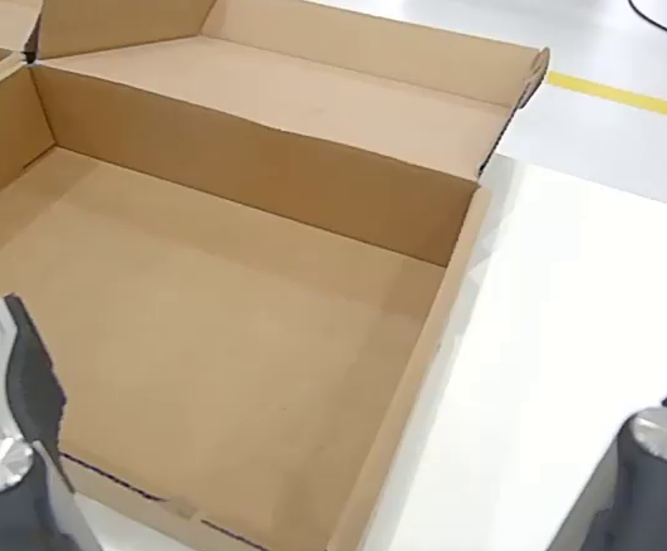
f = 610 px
**Tell me the distance from the viewpoint to the surface at x=24, y=498.**
8.0 cm

**Tell me the distance from the viewpoint to the surface at x=245, y=473.**
28.3 cm

**Tell me the distance from the viewpoint to the surface at x=391, y=9.**
206.4 cm

